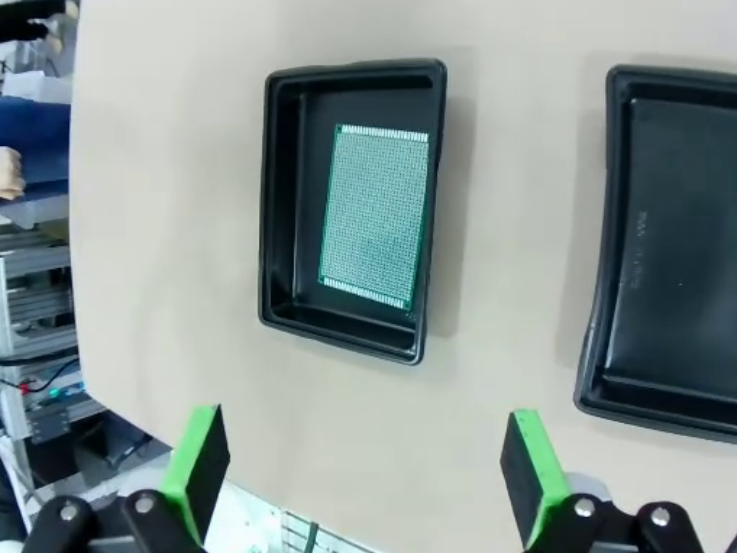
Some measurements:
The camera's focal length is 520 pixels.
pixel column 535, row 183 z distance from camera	30 cm
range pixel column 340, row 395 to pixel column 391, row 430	5 cm
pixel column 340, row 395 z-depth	40 cm
